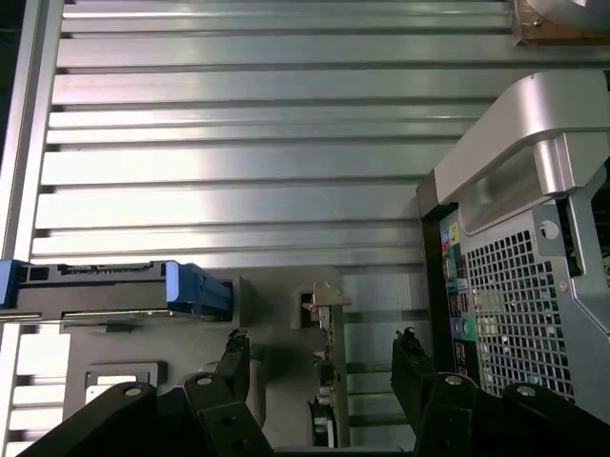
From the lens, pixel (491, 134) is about 20.1 cm away.
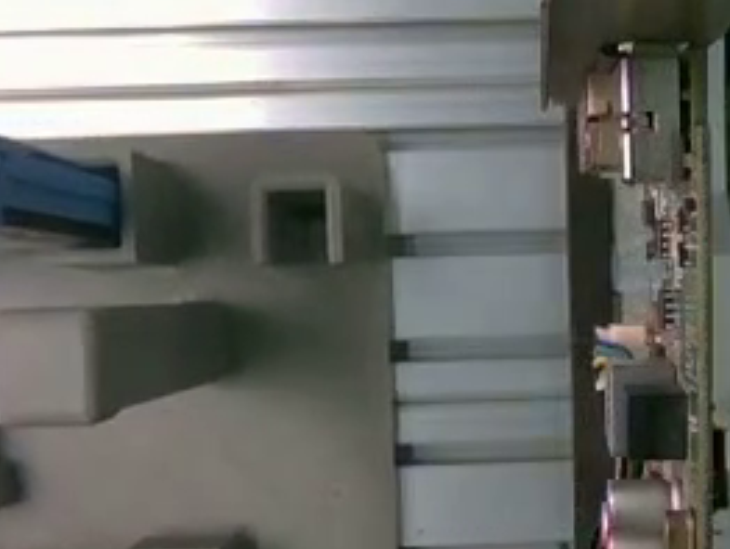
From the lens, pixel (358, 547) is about 41.9 cm away.
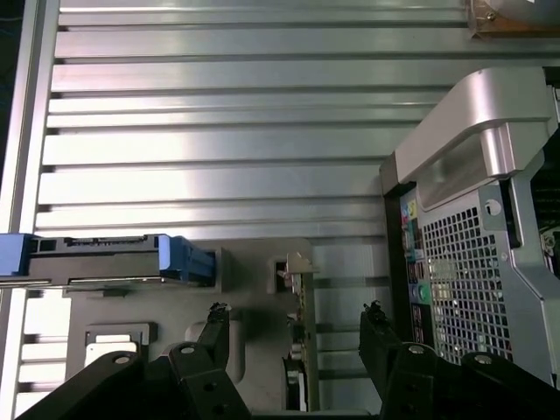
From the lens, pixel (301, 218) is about 33.4 cm away.
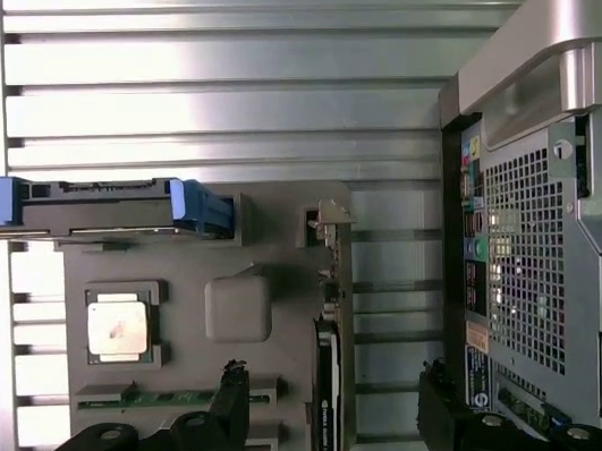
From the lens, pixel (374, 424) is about 34.3 cm away.
